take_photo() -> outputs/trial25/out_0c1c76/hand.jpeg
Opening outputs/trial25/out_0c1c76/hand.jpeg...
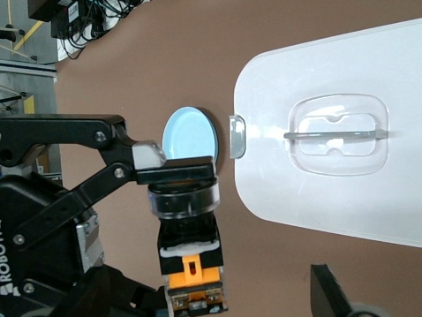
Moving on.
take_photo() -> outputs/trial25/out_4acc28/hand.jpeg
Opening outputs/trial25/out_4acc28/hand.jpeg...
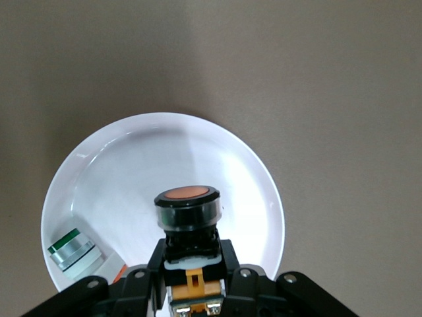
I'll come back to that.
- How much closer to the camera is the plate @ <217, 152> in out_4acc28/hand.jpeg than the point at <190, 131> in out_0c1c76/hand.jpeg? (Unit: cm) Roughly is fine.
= 59
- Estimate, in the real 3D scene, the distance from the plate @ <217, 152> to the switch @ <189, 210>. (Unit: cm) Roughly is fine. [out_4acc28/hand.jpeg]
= 9
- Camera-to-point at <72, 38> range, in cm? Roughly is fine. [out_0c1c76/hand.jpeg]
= 118
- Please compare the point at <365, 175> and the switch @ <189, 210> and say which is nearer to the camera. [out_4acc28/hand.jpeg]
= switch @ <189, 210>
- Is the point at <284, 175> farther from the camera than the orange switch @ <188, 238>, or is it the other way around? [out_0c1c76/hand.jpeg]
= point at <284, 175>
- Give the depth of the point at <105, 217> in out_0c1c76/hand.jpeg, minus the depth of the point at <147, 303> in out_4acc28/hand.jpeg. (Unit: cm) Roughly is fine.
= 102
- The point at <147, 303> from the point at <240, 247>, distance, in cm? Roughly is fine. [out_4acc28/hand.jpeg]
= 13
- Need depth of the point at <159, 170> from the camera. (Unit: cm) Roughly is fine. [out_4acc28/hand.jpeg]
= 20
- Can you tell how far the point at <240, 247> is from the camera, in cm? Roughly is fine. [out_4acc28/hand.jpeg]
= 21
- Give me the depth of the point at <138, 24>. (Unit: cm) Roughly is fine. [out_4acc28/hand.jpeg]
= 20
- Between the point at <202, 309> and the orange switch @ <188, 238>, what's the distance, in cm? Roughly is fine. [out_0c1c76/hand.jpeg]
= 4
